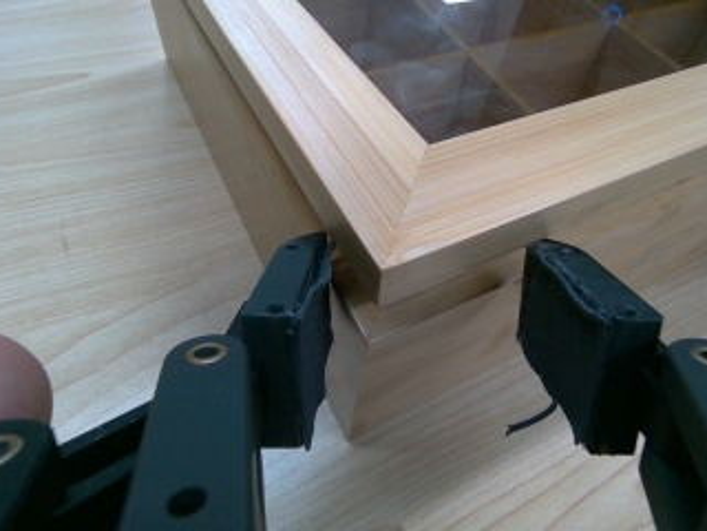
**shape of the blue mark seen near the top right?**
A small ring

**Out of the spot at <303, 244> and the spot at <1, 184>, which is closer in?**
The spot at <303, 244>

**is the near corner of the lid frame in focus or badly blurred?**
Reasonably in focus

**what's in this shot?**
Two black gripper fingers are at the corner of a wooden box with a clear-windowed lid, on a light wood-grain surface.

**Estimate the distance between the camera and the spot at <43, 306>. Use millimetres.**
About 177 mm

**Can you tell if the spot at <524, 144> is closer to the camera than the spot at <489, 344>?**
Yes

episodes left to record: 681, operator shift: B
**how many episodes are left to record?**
There are 681 episodes left to record.

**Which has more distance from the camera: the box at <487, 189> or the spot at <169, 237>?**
The spot at <169, 237>

